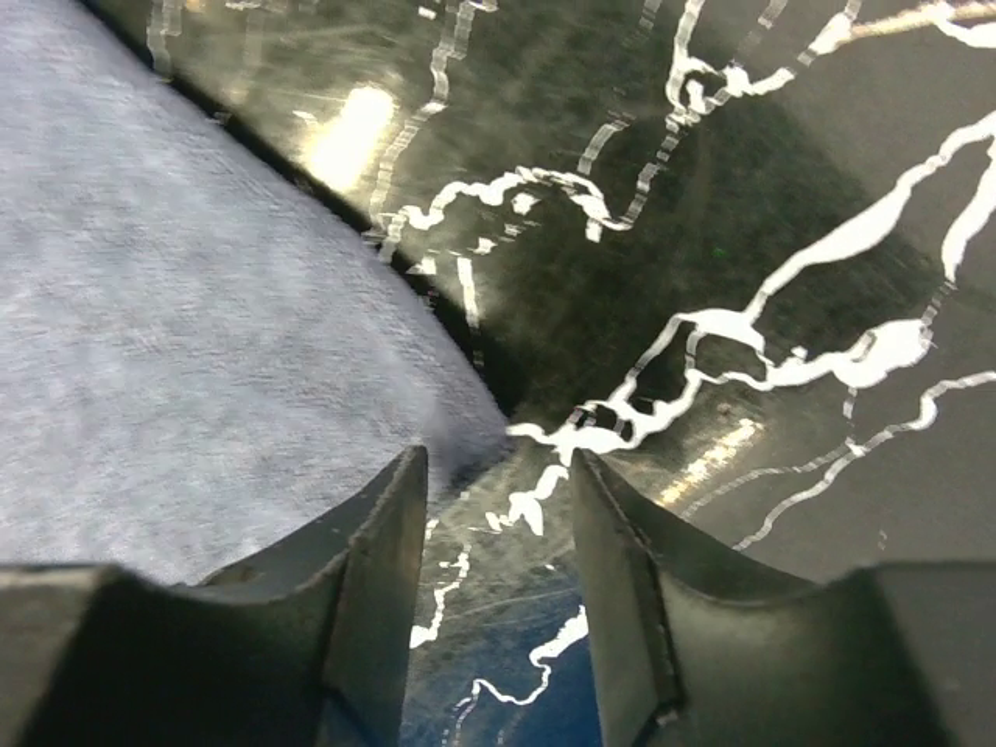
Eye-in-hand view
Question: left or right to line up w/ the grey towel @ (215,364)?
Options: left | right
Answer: left

